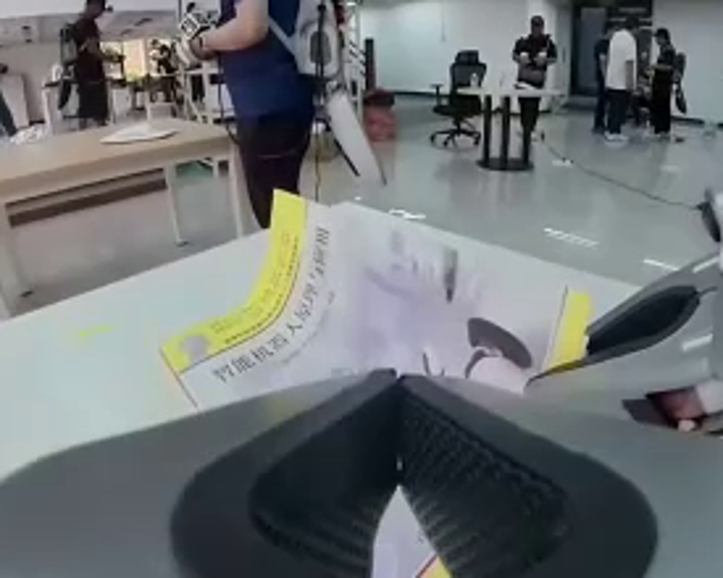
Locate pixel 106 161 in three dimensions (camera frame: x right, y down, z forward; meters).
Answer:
(-0.807, -0.357, 1.086)

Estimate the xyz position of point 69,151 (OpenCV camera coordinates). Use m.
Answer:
(-1.046, -0.428, 1.179)

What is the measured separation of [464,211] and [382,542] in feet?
8.916

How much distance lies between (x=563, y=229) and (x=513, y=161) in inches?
60.19

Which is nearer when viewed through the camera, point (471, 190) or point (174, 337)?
point (174, 337)

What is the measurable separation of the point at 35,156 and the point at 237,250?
1.255m

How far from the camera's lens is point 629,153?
386.5 cm

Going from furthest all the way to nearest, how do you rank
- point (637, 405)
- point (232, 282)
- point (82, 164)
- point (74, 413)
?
point (82, 164)
point (232, 282)
point (74, 413)
point (637, 405)

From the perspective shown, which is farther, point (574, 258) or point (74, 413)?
point (574, 258)

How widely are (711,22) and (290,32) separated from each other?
7.134 m

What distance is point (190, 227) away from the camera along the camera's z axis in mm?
2480

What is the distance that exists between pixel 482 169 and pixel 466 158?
0.391 m

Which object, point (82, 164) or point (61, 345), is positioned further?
point (82, 164)

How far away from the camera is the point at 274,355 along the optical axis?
29.4cm

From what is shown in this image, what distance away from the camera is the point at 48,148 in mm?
1255

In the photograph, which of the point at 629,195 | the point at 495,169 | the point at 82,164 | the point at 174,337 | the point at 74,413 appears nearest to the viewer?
the point at 74,413

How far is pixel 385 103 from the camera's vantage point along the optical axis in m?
4.541

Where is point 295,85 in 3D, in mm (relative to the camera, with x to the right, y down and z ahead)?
(-220, -636, 1133)

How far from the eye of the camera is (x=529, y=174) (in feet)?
11.097

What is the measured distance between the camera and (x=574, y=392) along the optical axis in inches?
6.22

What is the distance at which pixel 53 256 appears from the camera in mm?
2132

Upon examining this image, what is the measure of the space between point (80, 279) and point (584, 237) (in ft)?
9.588

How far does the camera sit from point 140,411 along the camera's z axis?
10.28 inches
